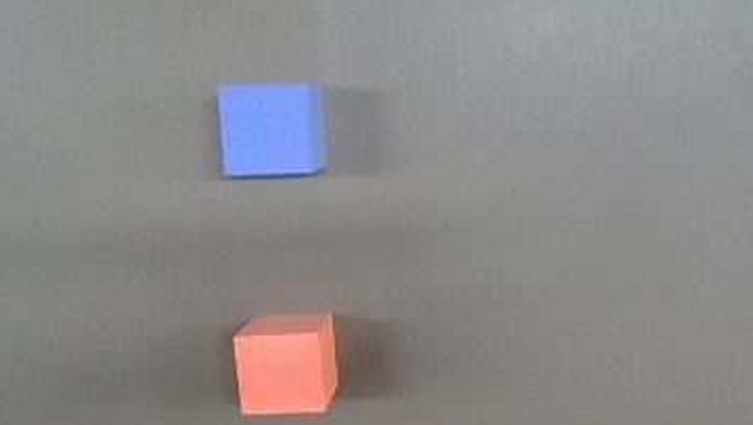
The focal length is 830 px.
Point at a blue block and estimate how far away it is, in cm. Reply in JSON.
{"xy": [269, 122], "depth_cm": 55.1}
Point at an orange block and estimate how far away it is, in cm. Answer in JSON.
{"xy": [284, 353], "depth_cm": 59.0}
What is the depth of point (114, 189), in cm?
62.2
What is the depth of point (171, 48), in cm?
59.8
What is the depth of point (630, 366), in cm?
65.4
